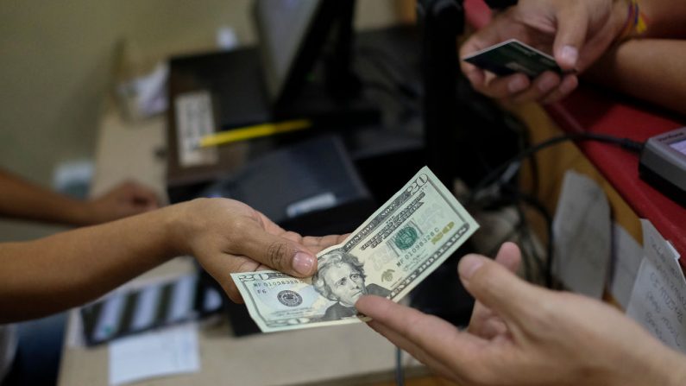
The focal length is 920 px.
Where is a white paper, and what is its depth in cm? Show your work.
Position in the image: (582, 236)
Edge pixels: (579, 174), (584, 294)
Span in the image = √((584 − 579)² + (294 − 174)²) = 120 px
Physical span ≈ 12.7 cm
Depth = focal length × physical span / span in the image = 920 × 12.7 / 120 = 97.4 cm
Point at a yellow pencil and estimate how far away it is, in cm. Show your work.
Position in the image: (253, 132)
Edge pixels: (199, 142), (311, 122)
Span in the image = √((311 − 199)² + (142 − 122)²) = 114 px
Physical span ≈ 15.2 cm
Depth = focal length × physical span / span in the image = 920 × 15.2 / 114 = 122.7 cm
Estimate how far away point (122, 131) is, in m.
1.440
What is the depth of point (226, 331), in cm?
104.3
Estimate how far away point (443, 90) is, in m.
0.940
